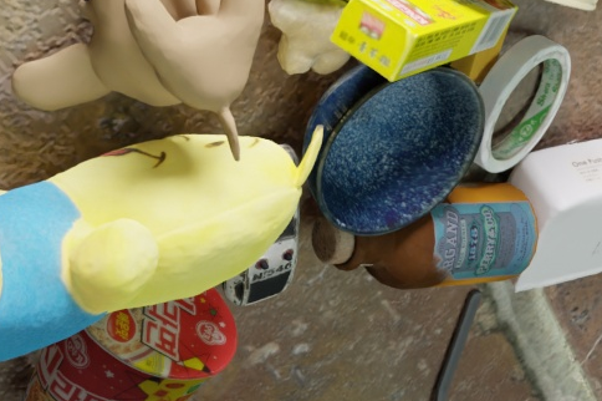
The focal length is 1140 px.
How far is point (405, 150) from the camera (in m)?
0.63
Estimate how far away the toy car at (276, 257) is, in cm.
67.2
